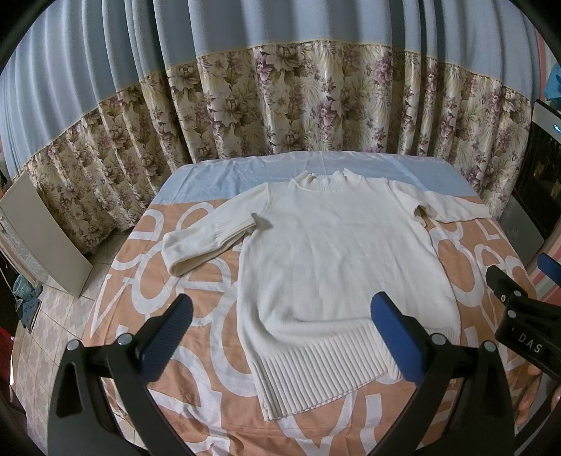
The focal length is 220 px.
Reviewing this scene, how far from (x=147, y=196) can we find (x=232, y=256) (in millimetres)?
962

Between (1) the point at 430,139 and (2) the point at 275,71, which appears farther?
(1) the point at 430,139

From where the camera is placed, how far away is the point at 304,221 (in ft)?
1.470

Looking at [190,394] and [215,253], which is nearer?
[190,394]

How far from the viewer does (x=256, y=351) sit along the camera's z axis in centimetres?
26.6

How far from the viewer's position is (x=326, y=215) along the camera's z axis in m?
0.455

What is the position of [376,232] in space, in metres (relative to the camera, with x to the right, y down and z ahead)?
(0.192, 0.004, 0.405)

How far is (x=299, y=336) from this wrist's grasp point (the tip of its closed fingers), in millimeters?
192

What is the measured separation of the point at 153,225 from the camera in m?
0.500

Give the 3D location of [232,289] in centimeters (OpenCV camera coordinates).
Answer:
(-8.3, 10.1, 35.2)

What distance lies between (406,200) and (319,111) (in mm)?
505

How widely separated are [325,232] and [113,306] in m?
0.468

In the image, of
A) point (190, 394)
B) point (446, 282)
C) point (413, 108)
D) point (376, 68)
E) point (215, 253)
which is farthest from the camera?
point (413, 108)

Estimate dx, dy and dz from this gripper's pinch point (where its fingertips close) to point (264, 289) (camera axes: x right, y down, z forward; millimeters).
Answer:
(-27, 62, 210)

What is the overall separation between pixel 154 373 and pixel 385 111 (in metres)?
0.904

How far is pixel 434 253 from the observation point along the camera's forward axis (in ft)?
1.109

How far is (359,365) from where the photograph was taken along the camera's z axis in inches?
9.25

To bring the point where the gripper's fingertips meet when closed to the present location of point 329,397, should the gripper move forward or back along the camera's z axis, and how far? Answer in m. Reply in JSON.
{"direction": "forward", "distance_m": 0.078}

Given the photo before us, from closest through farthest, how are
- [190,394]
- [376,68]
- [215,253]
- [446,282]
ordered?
[190,394]
[446,282]
[215,253]
[376,68]

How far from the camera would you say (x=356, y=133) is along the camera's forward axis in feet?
2.717

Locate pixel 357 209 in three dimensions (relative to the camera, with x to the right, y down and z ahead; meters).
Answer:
(0.172, -0.048, 0.461)

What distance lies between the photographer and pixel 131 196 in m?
1.093

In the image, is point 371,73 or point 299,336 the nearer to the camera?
point 299,336

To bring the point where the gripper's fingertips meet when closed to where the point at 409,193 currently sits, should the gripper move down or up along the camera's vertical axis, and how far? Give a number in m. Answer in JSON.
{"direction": "up", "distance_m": 0.126}

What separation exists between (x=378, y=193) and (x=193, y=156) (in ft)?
2.570

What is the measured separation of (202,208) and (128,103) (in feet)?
2.349

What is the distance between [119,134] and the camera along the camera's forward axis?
767mm
